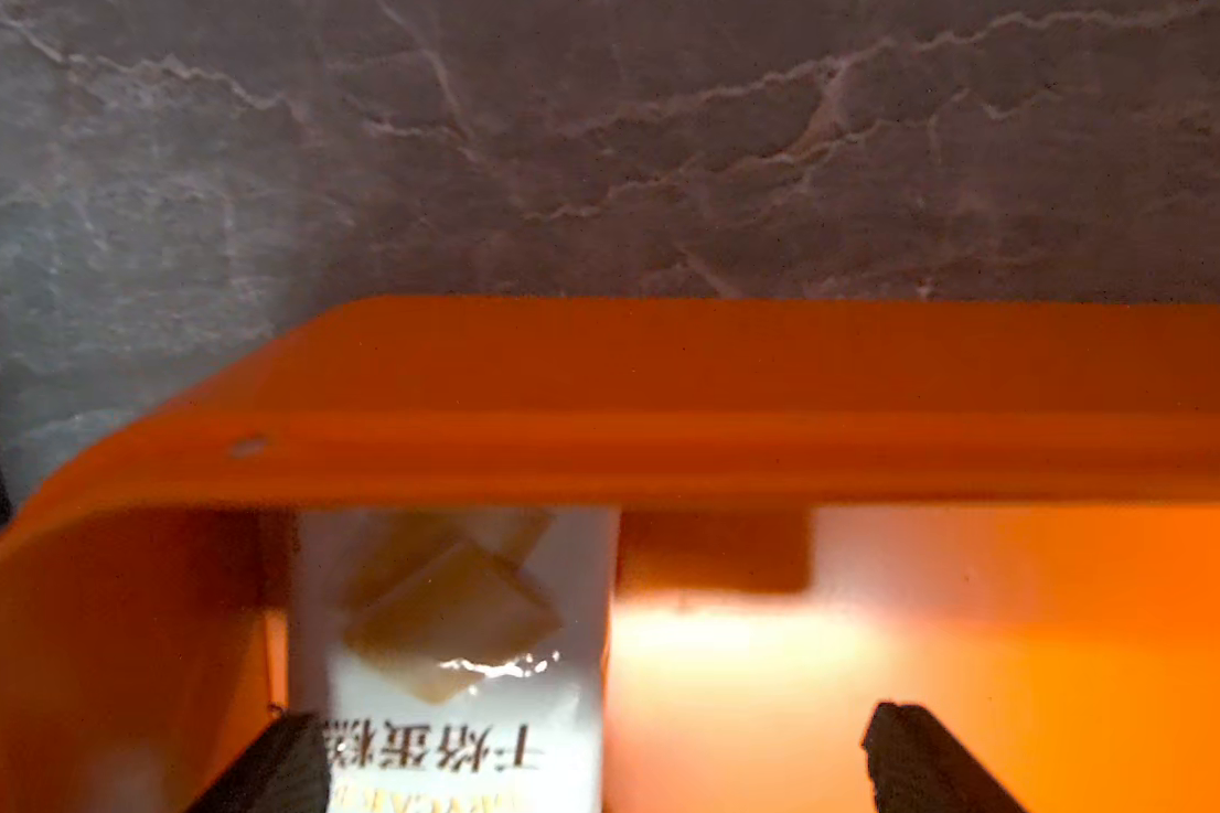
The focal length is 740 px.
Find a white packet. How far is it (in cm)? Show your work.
Pixel: (449, 609)
Opposite edges: (292, 688), (601, 704)
Size in pixels = √((601 - 292)² + (704 - 688)²) = 309 px
Actual size ≈ 4.2 cm
Depth = focal length × actual size / size in pixels = 740 × 4.2 / 309 = 10.1 cm
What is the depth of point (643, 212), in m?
0.107
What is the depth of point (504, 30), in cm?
10.2
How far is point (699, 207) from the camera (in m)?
0.106
